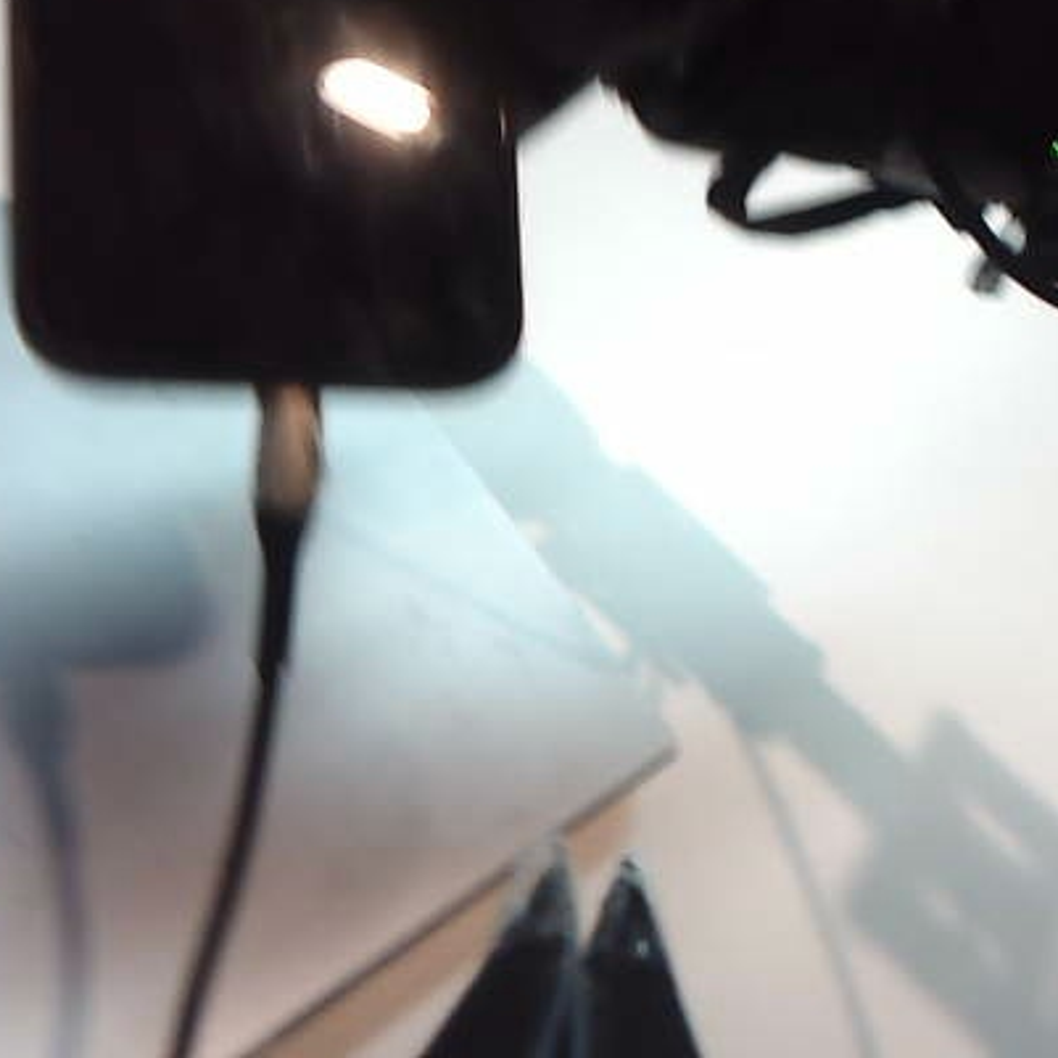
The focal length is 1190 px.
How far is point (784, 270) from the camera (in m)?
0.595
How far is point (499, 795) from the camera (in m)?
0.291
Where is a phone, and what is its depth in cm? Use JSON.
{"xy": [265, 114], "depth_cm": 19.4}
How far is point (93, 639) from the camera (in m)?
0.264
